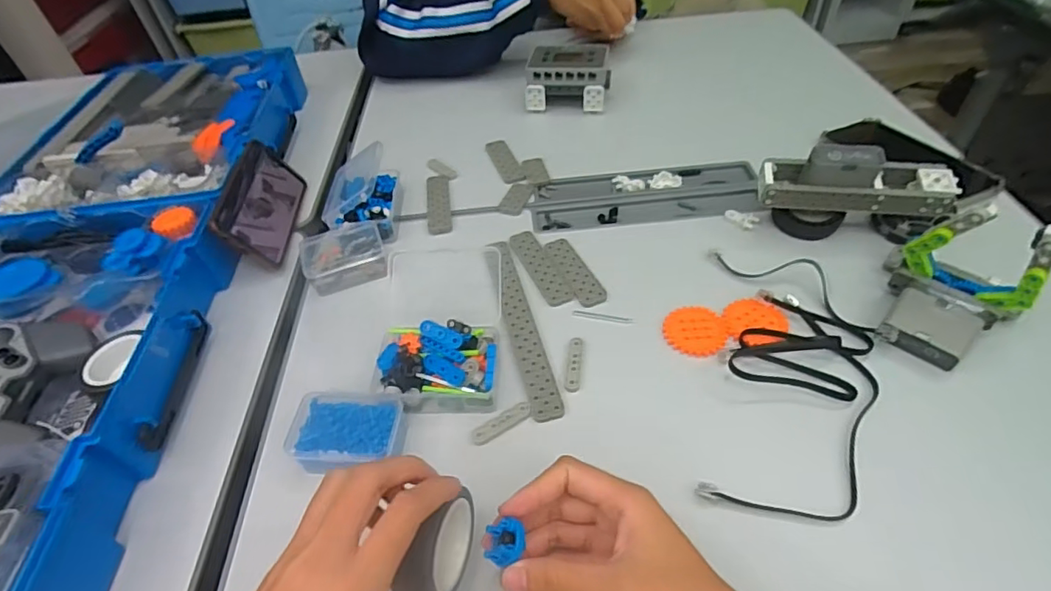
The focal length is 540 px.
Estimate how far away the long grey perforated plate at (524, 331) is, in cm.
46.9
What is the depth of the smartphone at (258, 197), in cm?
56.7
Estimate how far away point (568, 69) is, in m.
0.688
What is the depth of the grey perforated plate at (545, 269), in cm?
51.4
